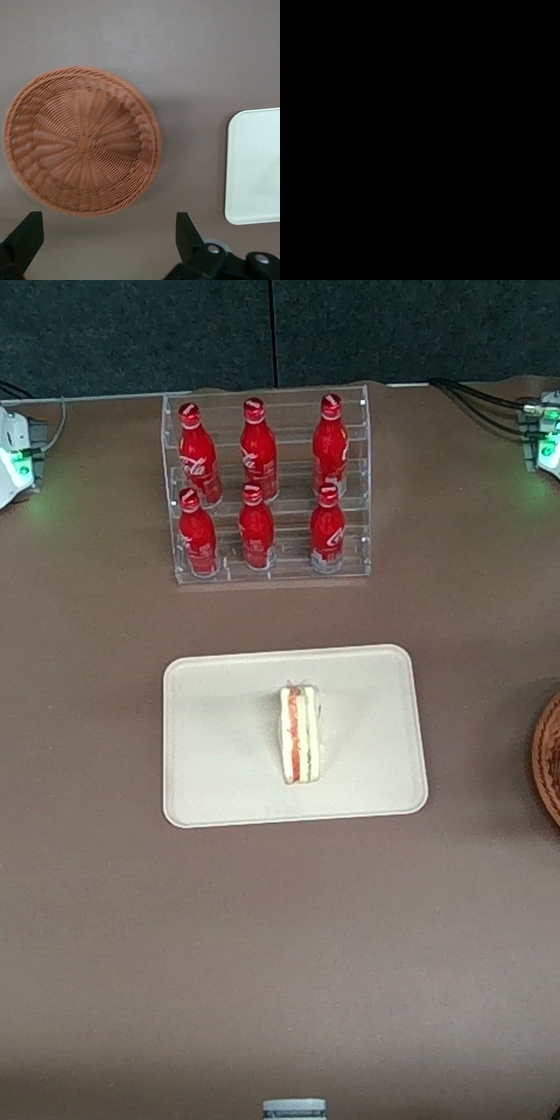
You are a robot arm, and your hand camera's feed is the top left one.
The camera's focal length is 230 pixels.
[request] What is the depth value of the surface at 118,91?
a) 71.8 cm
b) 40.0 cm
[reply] b
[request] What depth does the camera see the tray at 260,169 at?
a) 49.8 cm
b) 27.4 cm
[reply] a
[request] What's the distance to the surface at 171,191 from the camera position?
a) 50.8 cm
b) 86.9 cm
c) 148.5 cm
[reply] a
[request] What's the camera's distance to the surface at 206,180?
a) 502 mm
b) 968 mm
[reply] a
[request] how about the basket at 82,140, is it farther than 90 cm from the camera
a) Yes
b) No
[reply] b
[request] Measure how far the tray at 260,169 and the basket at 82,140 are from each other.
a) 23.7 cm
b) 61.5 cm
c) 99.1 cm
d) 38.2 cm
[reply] d
